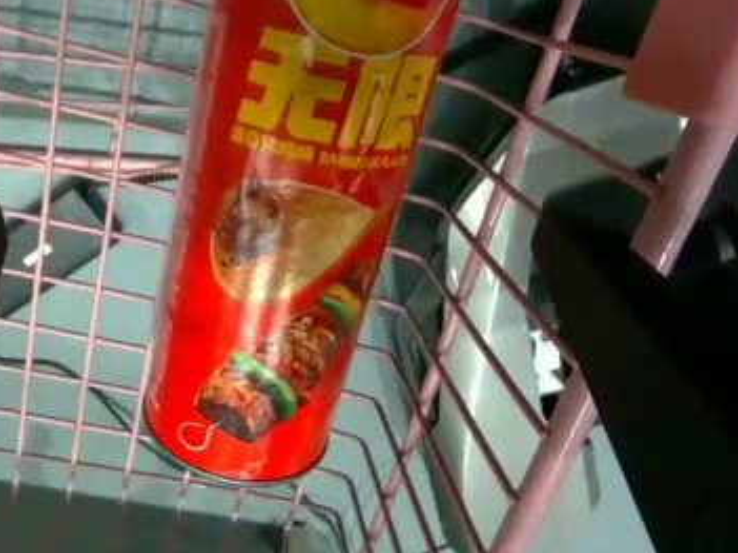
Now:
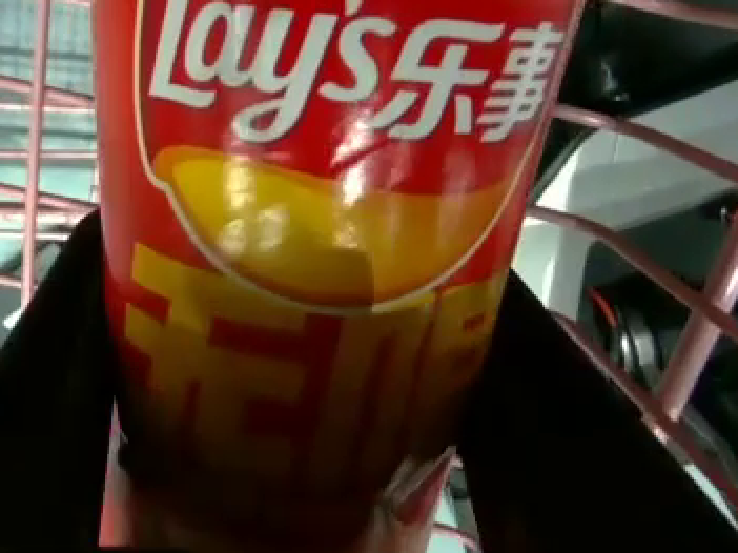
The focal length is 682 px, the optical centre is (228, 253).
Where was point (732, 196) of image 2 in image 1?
[665, 162]
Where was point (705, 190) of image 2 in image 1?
[641, 155]
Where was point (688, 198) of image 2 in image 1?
[627, 162]
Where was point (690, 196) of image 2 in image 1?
[629, 161]
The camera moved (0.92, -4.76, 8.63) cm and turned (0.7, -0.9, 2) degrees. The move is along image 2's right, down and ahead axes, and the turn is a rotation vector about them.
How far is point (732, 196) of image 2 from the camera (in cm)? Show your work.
In image 1: (665, 162)
Lens distortion: small
Corrected for the turn = (665, 162) rotated by (-0.7, 0.9, -2) degrees = (676, 154)
Parallax in x = 676 - 732 = -56 px
Pixels from centre = 676 - 228 = 448 px
Depth = (focal length * move right - pixels from centre * move ahead) / parallax = (682 * 0.92 - 448 * 8.63) / (-56) = (627.44 - 3866.24) / (-56) = -3238.8 / (-56) = 57.8 cm
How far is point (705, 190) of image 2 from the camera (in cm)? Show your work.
In image 1: (641, 155)
Lens distortion: small
Corrected for the turn = (641, 155) rotated by (-0.7, 0.9, -2) degrees = (651, 148)
Parallax in x = 651 - 705 = -54 px
Pixels from centre = 651 - 228 = 423 px
Depth = (focal length * move right - pixels from centre * move ahead) / parallax = (682 * 0.92 - 423 * 8.63) / (-54) = (627.44 - 3650.49) / (-54) = -3023.05 / (-54) = 56.0 cm
